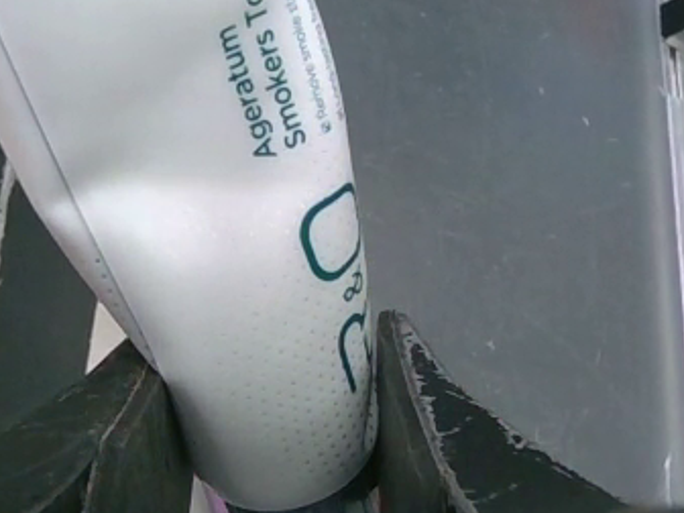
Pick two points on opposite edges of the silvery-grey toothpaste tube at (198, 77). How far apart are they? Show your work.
True size ≈ 3.9 cm
Endpoints: (6, 157), (322, 26)
Apparent size = √((322 - 6)² + (157 - 26)²) = 342 px
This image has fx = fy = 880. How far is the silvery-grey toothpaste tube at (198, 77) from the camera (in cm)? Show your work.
Depth = focal length × true size / apparent size = 880 × 3.9 / 342 = 10.0 cm
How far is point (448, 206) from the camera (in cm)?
50.8
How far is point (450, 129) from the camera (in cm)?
52.7
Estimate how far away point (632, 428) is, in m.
0.54
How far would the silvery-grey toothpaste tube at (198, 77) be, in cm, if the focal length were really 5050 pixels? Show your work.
Depth = focal length × true size / apparent size = 5050 × 3.9 / 342 = 57.6 cm
